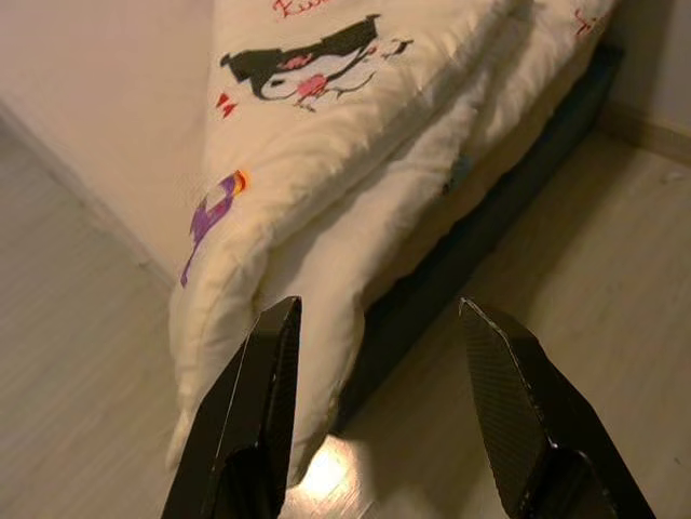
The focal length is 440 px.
Estimate the camera's range to the spot at pixel column 430, row 146.
[A] 42.7 centimeters
[B] 22.7 centimeters

[A] 42.7 centimeters

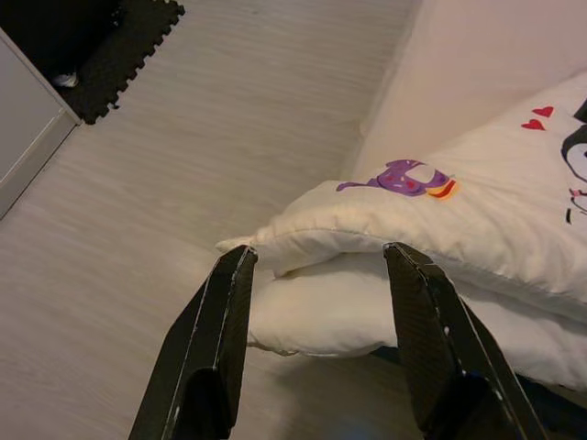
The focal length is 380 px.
Estimate the camera's range to the spot at pixel column 127, row 99.
[A] 117.3 centimeters
[B] 53.5 centimeters
[C] 256.8 centimeters

[A] 117.3 centimeters

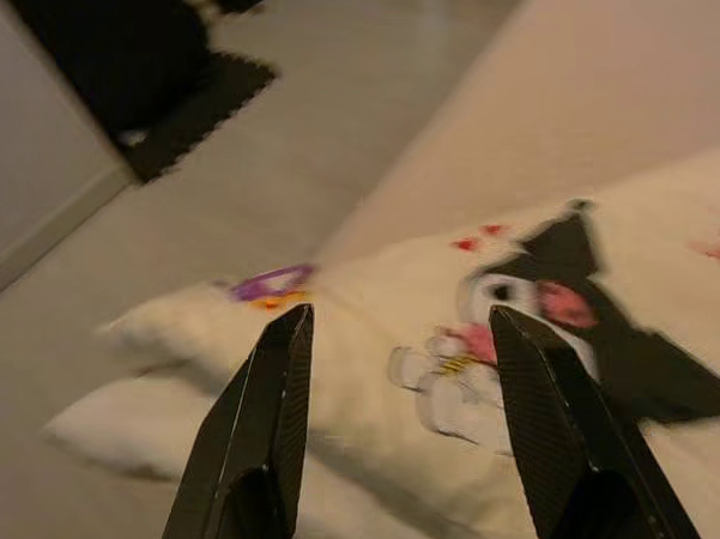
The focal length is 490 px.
Estimate the camera's range to the spot at pixel column 236, row 303.
[A] 37.9 centimeters
[B] 22.2 centimeters
[C] 64.6 centimeters
[D] 13.0 centimeters

[A] 37.9 centimeters

